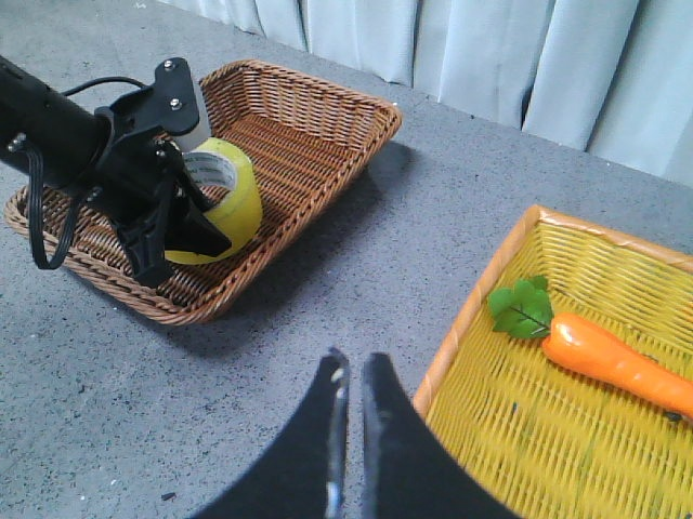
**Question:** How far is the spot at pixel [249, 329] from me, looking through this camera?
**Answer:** 45.2 cm or so.

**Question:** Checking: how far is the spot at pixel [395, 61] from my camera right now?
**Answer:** I'd estimate 69.8 cm.

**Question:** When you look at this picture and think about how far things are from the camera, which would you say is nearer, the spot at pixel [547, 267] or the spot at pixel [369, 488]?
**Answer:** The spot at pixel [369, 488] is closer.

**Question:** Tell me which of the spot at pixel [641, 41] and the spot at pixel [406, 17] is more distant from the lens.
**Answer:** The spot at pixel [406, 17] is the more distant one.

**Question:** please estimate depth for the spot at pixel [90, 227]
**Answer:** That's 51.8 cm.

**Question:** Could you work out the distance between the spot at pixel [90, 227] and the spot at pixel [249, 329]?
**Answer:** 20.0 cm or so.

